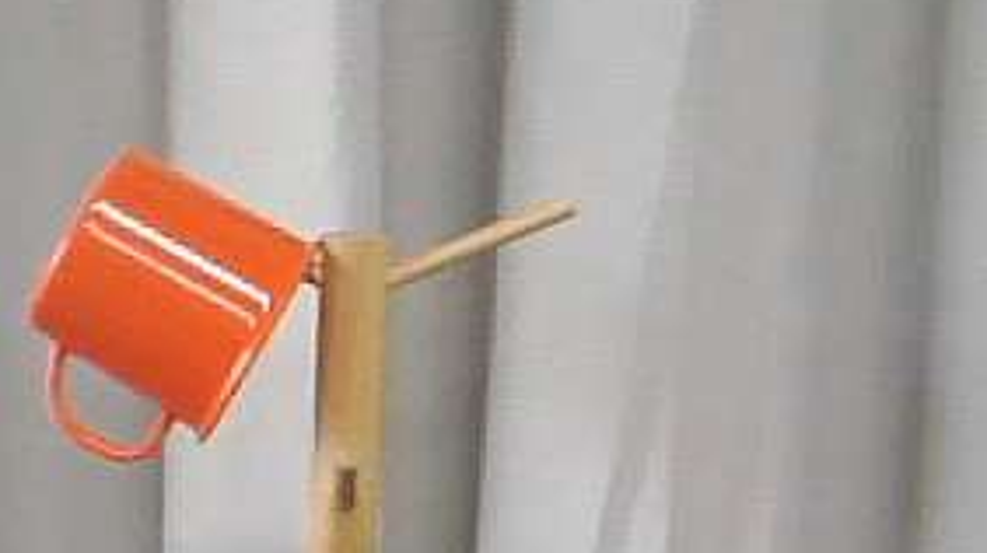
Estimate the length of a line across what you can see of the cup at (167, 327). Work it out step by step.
Physical size: about 6.6 cm
Edge pixels: (49, 262), (246, 370)
Size in pixels = sqrt((246 - 49)^2 + (370 - 262)^2) = 225 px
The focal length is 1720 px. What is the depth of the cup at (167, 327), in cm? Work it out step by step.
Distance from the camera = focal length * physical size / size in pixels = 1720 * 6.6 / 225 = 50.5 cm
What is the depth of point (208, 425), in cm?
51.7
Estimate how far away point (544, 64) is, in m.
0.653
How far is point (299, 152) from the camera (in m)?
0.653
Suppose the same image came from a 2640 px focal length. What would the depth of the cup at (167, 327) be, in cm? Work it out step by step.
Distance from the camera = focal length * physical size / size in pixels = 2640 * 6.6 / 225 = 77.4 cm
